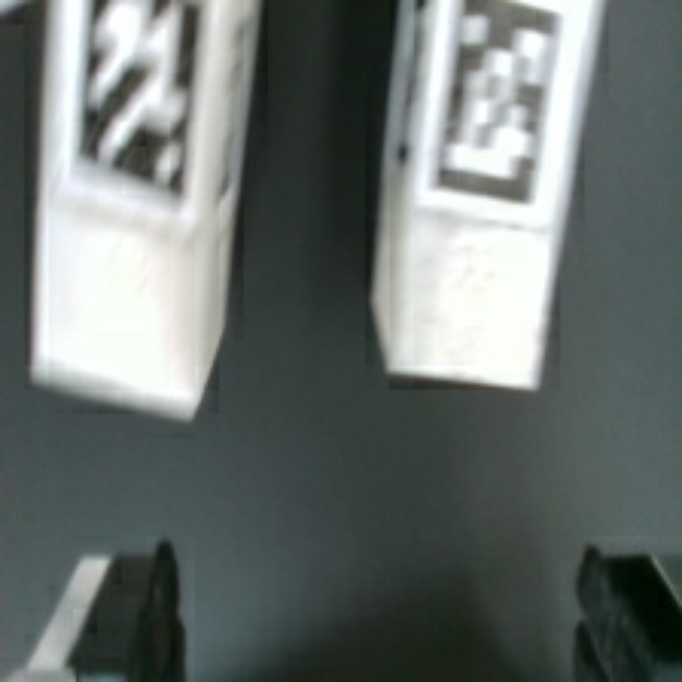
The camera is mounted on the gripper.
The actual distance between the spot at (290, 485) and the spot at (312, 178) is close to 2 inches.
The spot at (175, 293) lies at roughly 4 inches from the camera.
The spot at (415, 531) sits 5 inches from the camera.
In the depth comparison of the spot at (409, 144) and the spot at (312, 178), the closer one is the spot at (409, 144).
The distance from the camera to the spot at (290, 485) is 5 inches.
The camera is separated from the spot at (631, 190) by 5 inches.
The estimated depth of the spot at (497, 132) from the camera is 3 inches.
